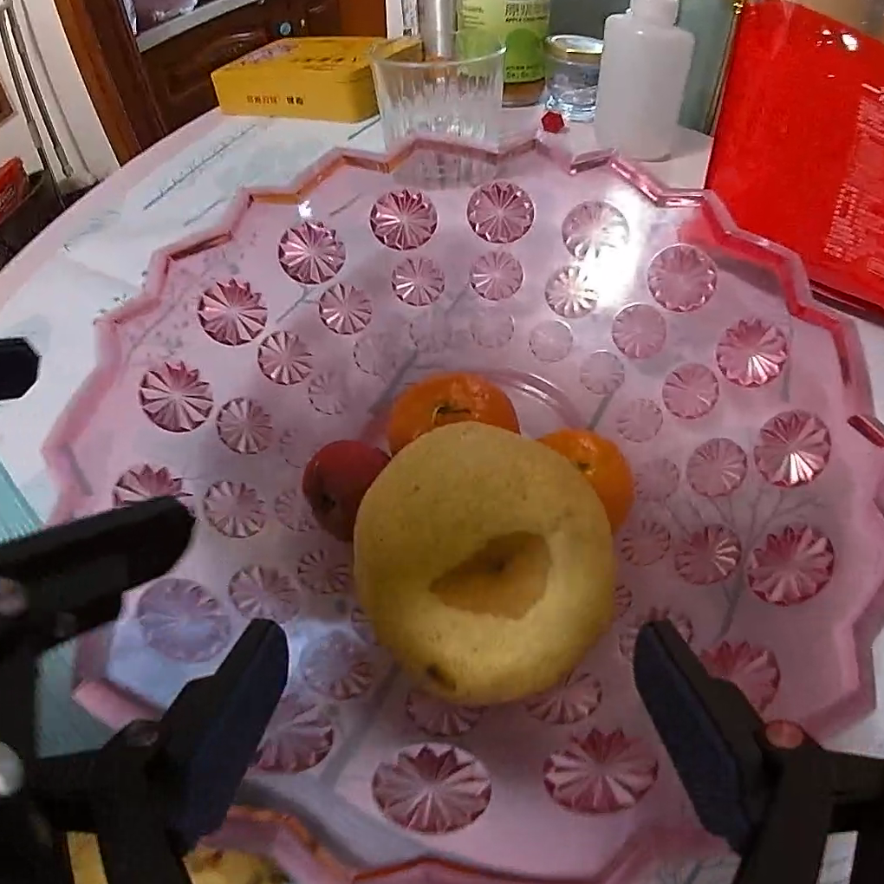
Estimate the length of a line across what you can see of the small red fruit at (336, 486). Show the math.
True size ≈ 3.0 cm
Opposite edges: (319, 523), (357, 441)
Apparent size = √((357 − 319)² + (523 − 441)²) = 90 px
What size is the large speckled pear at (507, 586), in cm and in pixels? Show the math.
True size ≈ 6.6 cm
Opposite edges: (391, 462), (577, 662)
Apparent size = √((577 − 391)² + (662 − 462)²) = 273 px
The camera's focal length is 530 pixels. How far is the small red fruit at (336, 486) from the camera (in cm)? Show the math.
Depth = focal length × true size / apparent size = 530 × 3.0 / 90 = 17.7 cm
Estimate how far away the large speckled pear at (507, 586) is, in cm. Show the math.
Depth = focal length × true size / apparent size = 530 × 6.6 / 273 = 12.8 cm
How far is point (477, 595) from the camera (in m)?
0.120
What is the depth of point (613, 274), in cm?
20.9
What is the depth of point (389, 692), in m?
0.142
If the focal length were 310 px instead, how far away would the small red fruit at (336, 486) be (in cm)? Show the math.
Depth = focal length × true size / apparent size = 310 × 3.0 / 90 = 10.3 cm
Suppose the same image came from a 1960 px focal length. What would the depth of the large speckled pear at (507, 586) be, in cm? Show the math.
Depth = focal length × true size / apparent size = 1960 × 6.6 / 273 = 47.4 cm
